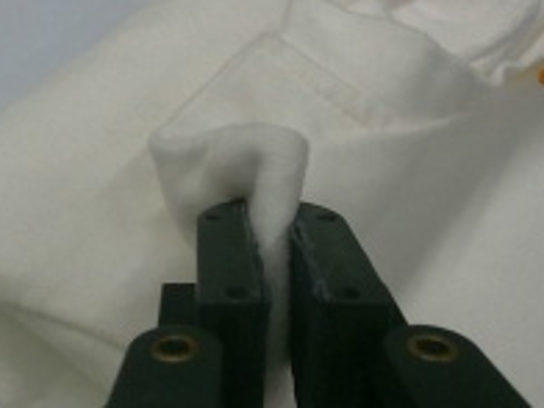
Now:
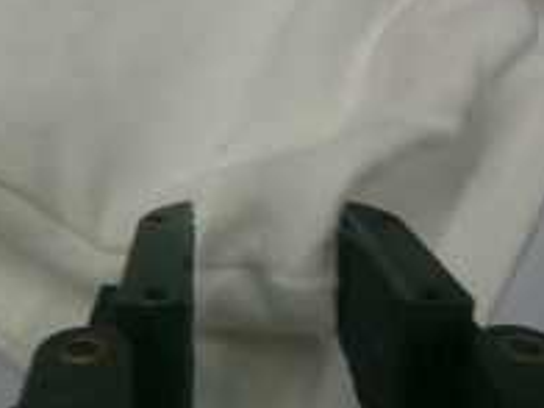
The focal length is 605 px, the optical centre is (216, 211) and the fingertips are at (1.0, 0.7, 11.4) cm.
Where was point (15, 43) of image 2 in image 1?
[156, 221]
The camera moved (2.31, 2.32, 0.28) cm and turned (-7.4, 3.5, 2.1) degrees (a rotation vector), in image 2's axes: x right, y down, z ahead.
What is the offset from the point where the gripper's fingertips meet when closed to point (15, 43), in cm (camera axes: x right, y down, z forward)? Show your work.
In image 1: (156, 221)
Lens distortion: small
Without the rotation = (156, 221) rotated by (7.4, -3.5, -2.1) degrees = (117, 145)
Shift in x = 117 - 15 = 102 px
Pixels from centre = 117 - 216 = -99 px
Depth = (focal length * move right - pixels from centre * move ahead) / shift = (605 * 2.31 - (-99) * 0.28) / 102 = (1397.55 - (-27.72)) / 102 = 1425.27 / 102 = 14.0 cm
Right of the camera = (x - centre x) * depth / focal length = (15 - 216) * 14.0 / 605 = -4.7 cm
Down from the camera = (y - centre y) * depth / focal length = (43 - 211) * 14.0 / 605 = -3.9 cm
Offset = (right, down, depth) - fingertips = (-4.7, -3.9, 14.0) - (1.0, 0.7, 11.4) = (-5.7, -4.6, 2.6) cm
Between the fingers? no
